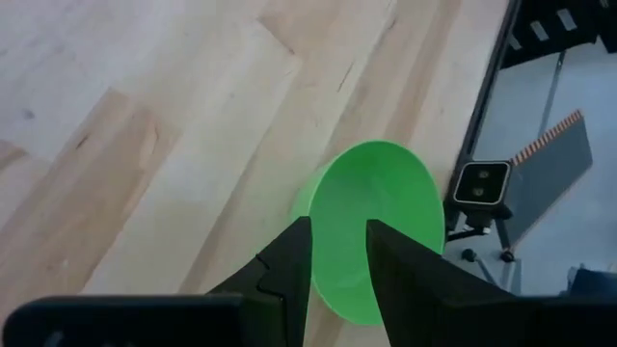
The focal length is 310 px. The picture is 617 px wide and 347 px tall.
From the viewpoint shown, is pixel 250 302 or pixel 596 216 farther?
pixel 596 216

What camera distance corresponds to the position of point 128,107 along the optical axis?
0.560ft

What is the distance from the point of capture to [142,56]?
0.175m

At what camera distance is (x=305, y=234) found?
9.1 cm

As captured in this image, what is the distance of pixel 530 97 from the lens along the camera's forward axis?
2.018 metres

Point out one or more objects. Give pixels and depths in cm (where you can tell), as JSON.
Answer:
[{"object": "stand", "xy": [479, 183], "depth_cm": 27.5}, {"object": "bright green bowl", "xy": [386, 217]}]

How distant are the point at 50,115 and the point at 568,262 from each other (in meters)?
2.561

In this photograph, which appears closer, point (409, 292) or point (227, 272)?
point (409, 292)

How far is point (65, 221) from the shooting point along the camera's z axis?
15.5 centimetres

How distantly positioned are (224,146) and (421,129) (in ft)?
0.610

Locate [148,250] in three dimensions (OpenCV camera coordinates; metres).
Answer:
(-0.091, 0.041, 0.173)

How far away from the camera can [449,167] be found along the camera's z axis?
31.1 cm

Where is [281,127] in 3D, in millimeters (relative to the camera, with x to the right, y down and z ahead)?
(-20, -34, 218)

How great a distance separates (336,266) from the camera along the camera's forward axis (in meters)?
0.236

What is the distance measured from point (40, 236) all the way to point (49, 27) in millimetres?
104

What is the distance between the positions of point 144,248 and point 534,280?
211.4 cm

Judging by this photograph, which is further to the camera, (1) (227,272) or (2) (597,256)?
(2) (597,256)

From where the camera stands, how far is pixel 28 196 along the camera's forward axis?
5.83 inches
